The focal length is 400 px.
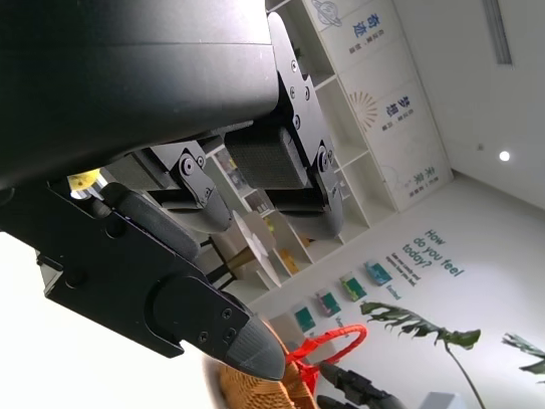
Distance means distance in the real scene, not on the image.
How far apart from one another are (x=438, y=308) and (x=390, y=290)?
0.454 metres

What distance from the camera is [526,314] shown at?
2.717m

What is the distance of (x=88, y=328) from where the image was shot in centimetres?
34.4

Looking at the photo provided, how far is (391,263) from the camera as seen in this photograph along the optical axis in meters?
3.684

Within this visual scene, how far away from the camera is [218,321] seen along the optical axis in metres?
0.109

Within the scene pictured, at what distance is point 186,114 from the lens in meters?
0.070

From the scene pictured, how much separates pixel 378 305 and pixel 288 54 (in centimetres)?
228.1

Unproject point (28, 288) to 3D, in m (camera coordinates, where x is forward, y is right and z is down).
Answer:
(0.302, -0.187, 0.065)

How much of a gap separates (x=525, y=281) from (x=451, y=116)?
155.9cm

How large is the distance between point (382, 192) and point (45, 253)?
423.7 centimetres

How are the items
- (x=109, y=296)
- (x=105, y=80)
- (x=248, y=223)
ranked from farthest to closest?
(x=248, y=223) > (x=109, y=296) > (x=105, y=80)

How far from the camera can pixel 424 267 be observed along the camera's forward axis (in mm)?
3467

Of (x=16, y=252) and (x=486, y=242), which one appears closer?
(x=16, y=252)

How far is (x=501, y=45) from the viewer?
2.644 metres

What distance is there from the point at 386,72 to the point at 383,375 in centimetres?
258.4

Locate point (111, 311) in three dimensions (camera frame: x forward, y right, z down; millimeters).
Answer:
(93, -38, 25)

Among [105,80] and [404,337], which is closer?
[105,80]

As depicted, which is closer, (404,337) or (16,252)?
(16,252)

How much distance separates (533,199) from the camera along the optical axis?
323.1 cm

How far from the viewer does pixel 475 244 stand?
11.018ft

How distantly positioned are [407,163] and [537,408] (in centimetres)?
235.4

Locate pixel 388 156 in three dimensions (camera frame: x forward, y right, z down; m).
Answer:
(3.923, 1.147, -0.474)

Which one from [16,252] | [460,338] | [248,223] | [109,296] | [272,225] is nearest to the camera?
[109,296]
